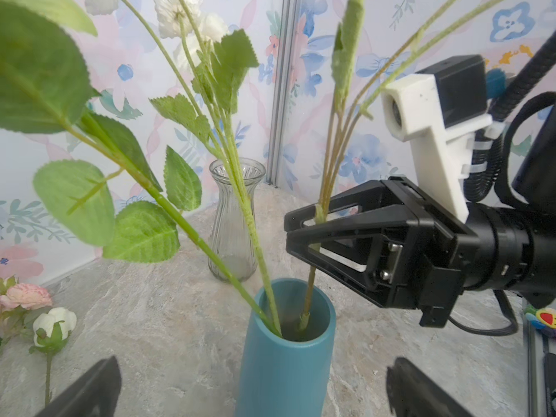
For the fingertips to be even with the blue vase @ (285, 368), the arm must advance 8 centimeters.
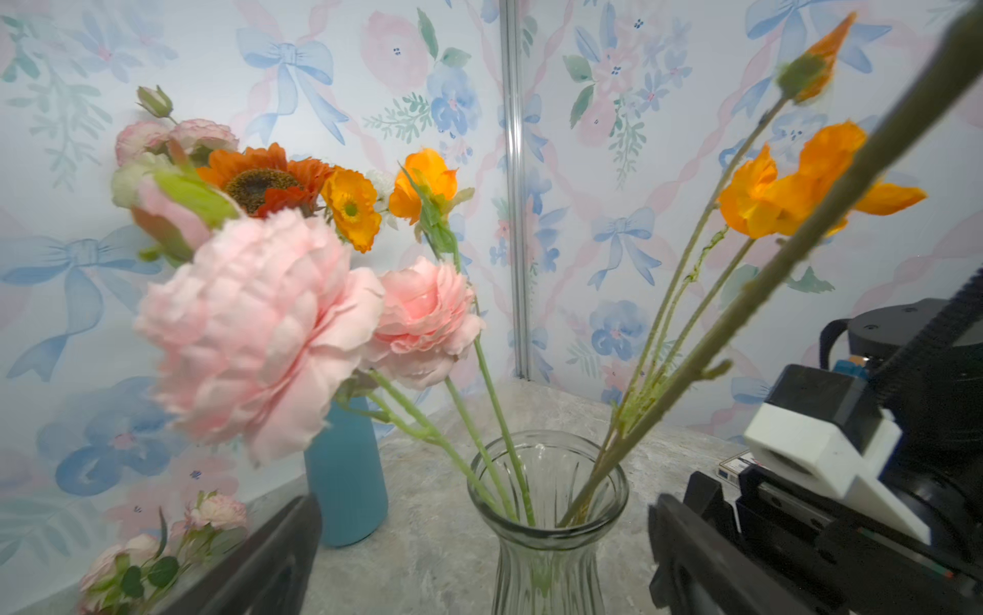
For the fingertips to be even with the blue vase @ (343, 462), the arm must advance 25 centimeters.
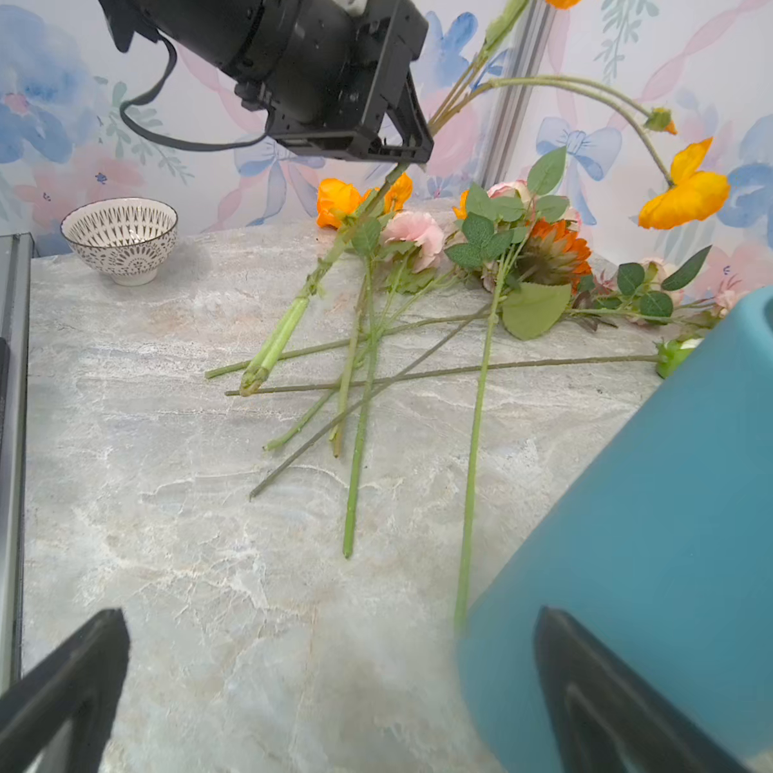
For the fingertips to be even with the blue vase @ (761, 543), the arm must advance 1 centimeter.
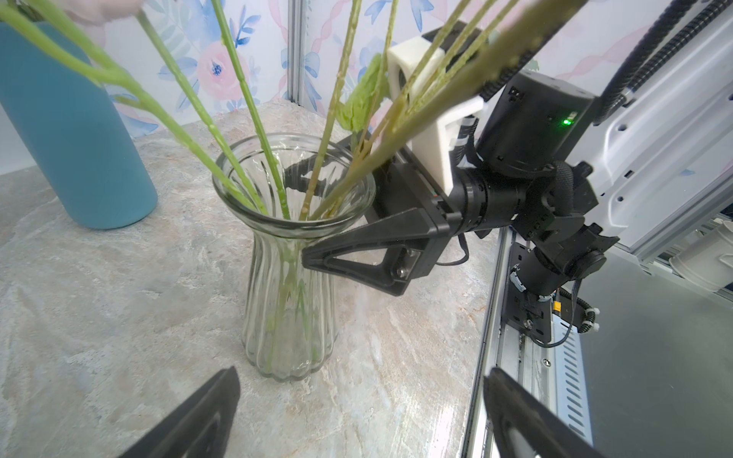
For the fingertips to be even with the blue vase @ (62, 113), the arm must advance 23 centimeters.
